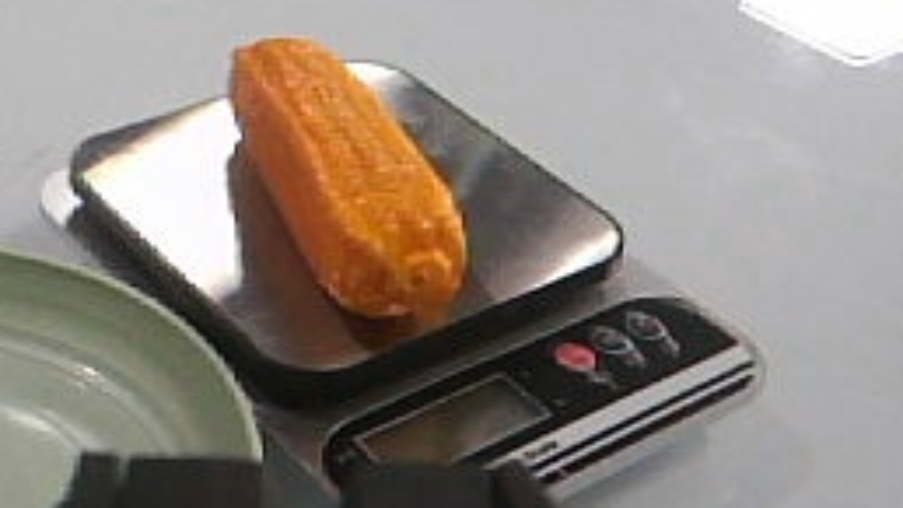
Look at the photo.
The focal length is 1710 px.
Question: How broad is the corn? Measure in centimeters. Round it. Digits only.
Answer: 4

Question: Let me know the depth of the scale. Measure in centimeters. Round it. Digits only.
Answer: 50

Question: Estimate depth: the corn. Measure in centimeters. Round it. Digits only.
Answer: 47

